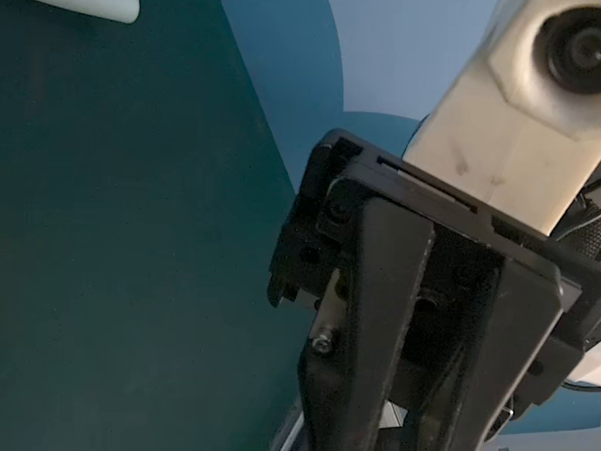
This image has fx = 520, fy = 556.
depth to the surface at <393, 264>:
5 inches
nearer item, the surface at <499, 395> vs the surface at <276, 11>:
the surface at <499, 395>
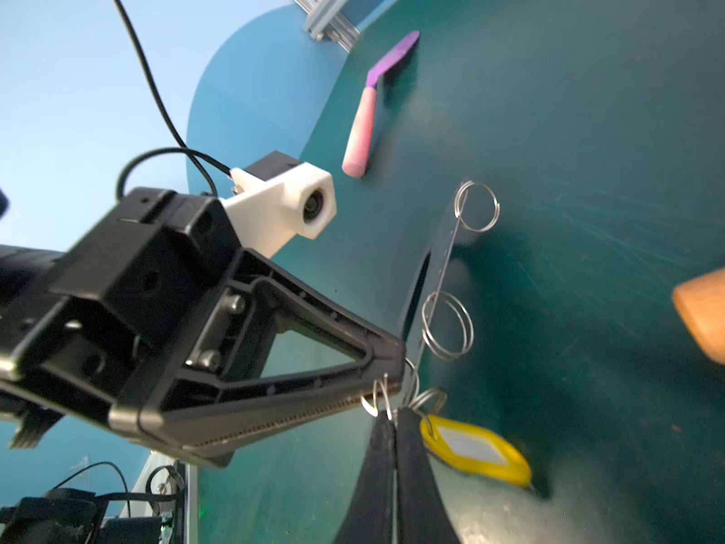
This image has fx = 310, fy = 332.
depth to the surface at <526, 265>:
6 inches
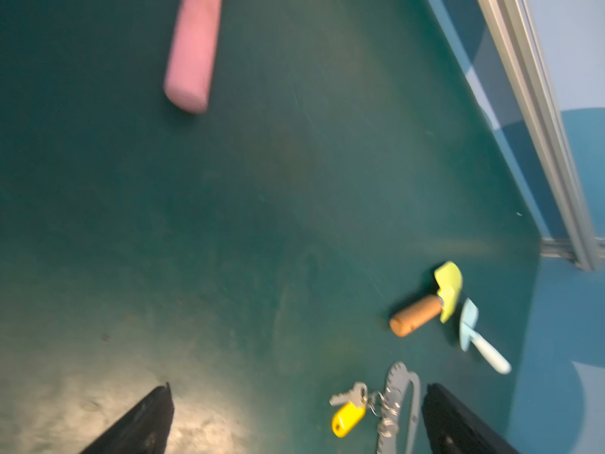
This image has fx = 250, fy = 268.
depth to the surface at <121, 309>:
6 inches
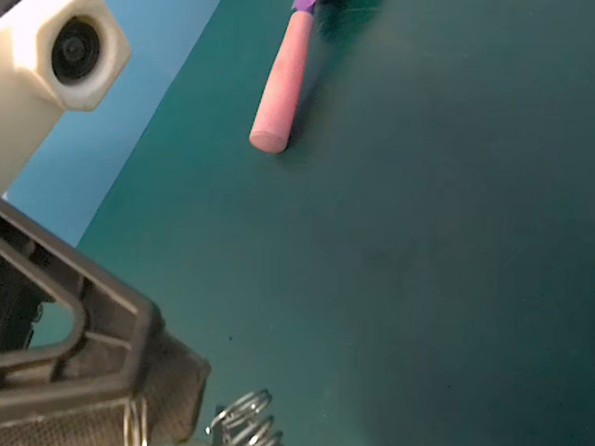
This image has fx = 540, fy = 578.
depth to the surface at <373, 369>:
10 inches
